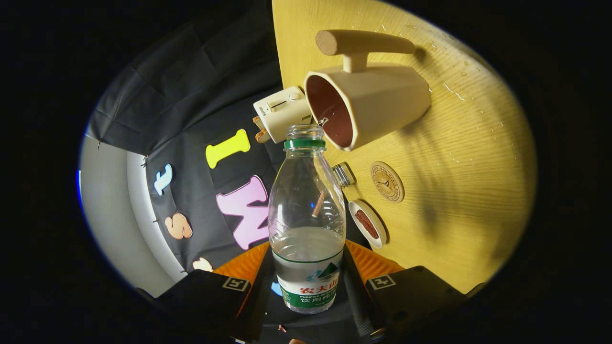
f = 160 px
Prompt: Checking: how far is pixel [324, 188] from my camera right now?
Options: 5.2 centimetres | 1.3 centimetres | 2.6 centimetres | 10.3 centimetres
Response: 10.3 centimetres

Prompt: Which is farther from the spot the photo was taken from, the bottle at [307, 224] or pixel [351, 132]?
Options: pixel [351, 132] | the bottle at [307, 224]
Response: pixel [351, 132]

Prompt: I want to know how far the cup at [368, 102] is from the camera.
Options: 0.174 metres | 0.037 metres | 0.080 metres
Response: 0.080 metres

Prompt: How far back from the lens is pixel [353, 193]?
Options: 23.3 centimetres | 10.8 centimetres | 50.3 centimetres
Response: 50.3 centimetres

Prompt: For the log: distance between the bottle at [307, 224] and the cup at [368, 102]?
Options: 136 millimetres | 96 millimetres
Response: 96 millimetres

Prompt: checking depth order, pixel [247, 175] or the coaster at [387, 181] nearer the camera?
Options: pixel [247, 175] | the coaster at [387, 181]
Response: the coaster at [387, 181]

